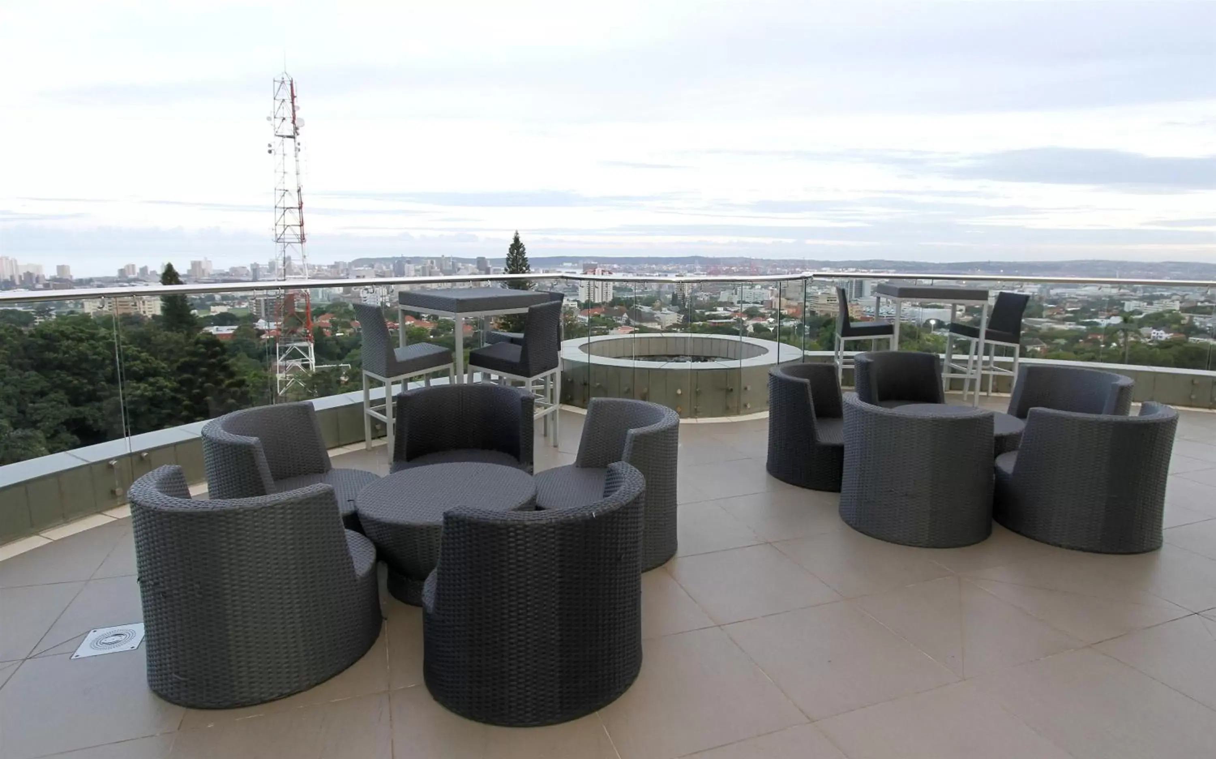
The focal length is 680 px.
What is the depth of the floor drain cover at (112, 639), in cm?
265.2
